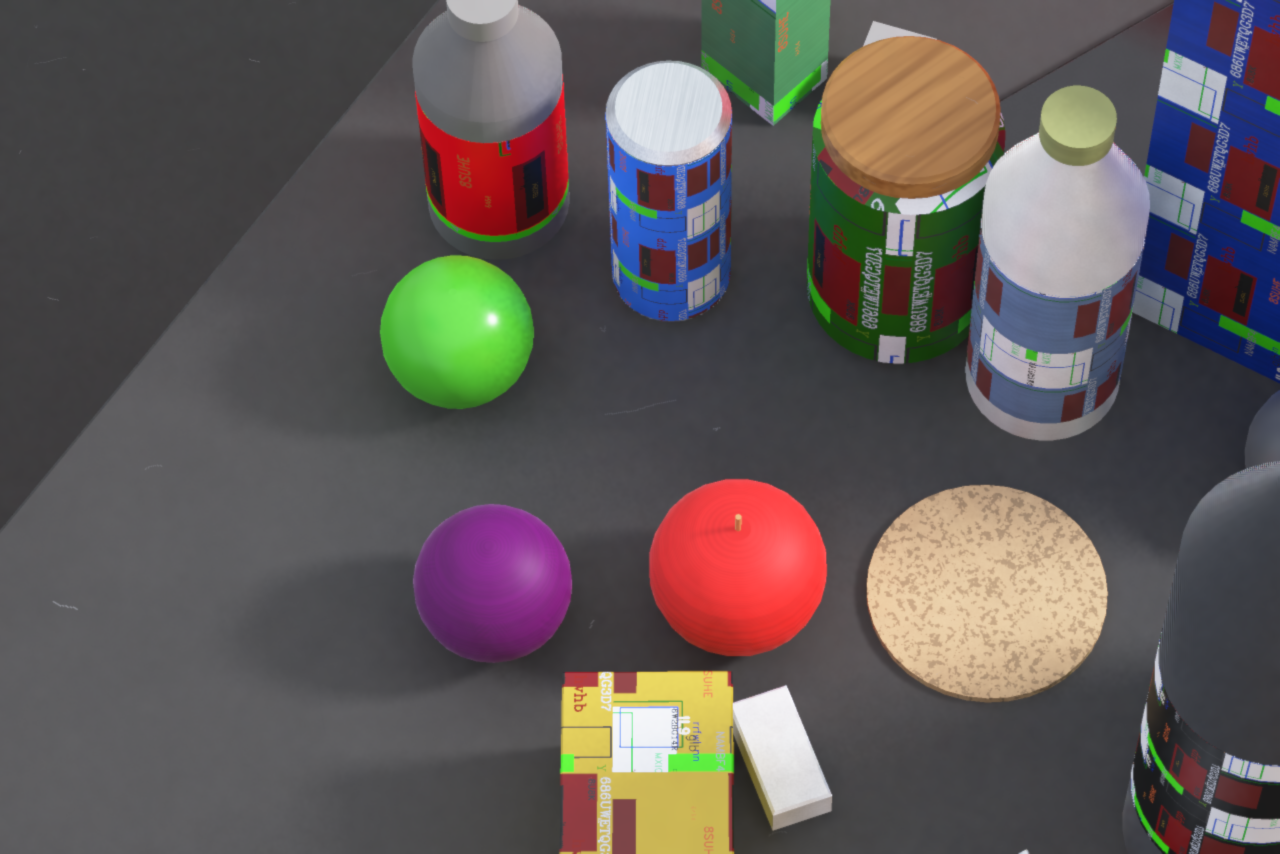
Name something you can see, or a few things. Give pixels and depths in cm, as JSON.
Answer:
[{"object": "ball", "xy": [456, 332], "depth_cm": 170.4}, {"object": "coaster", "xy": [986, 593], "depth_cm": 170.3}]

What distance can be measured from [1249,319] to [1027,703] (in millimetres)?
197

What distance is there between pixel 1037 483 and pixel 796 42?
229 millimetres

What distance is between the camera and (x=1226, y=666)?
1.445 m

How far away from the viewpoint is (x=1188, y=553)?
144.8 cm

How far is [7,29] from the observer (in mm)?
2616

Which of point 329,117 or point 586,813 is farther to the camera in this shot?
point 329,117

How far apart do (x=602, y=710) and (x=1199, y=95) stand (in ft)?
1.138

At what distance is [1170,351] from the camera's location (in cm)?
176.6

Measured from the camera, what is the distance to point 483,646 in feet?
5.430

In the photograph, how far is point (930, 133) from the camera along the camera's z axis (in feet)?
5.410

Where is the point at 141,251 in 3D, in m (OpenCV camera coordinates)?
(-0.316, -0.111, 2.529)

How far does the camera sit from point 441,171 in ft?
5.736

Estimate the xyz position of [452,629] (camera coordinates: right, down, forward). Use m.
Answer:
(-0.078, 0.084, 1.653)

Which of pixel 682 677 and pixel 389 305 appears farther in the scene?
pixel 389 305

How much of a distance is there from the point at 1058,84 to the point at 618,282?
229 millimetres

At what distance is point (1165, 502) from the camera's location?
1728 millimetres

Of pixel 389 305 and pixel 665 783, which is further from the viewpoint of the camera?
pixel 389 305
